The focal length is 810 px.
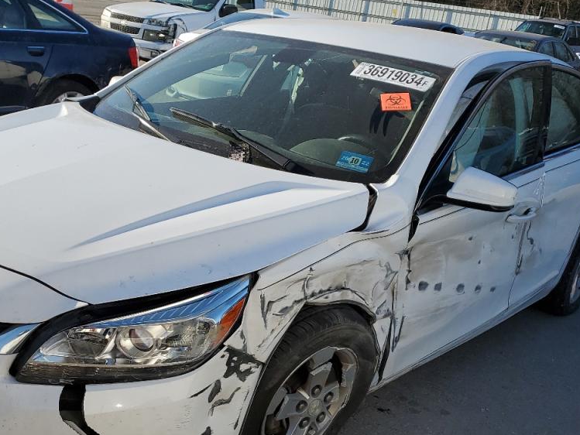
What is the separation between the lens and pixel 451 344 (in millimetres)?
3854

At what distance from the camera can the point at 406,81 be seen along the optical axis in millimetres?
3670

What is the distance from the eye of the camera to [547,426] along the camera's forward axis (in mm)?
3934

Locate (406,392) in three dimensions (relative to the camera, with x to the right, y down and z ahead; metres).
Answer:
(0.57, 0.87, 4.00)

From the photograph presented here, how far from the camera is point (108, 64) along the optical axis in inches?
308

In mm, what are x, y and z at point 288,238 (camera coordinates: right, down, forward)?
(-6, 73, 2723)

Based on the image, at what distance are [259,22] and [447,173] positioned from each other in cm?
157

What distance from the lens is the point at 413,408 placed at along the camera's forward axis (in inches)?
152

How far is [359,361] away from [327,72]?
4.63ft

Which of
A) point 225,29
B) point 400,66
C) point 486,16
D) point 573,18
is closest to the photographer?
point 400,66

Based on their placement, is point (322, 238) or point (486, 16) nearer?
point (322, 238)

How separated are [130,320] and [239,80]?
6.36 feet

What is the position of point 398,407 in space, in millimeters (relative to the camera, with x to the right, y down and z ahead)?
(514, 905, 3832)

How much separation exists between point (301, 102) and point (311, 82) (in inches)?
5.6

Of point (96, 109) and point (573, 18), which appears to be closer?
point (96, 109)

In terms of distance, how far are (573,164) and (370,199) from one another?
81.5 inches

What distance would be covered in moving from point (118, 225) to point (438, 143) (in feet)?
4.92

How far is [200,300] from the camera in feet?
7.88

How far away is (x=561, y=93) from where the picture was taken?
4.76 m

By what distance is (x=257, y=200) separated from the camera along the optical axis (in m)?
2.90

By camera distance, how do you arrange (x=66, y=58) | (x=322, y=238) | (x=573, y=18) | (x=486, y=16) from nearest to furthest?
(x=322, y=238), (x=66, y=58), (x=486, y=16), (x=573, y=18)

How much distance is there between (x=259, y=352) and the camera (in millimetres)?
2581

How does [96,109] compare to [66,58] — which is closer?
[96,109]
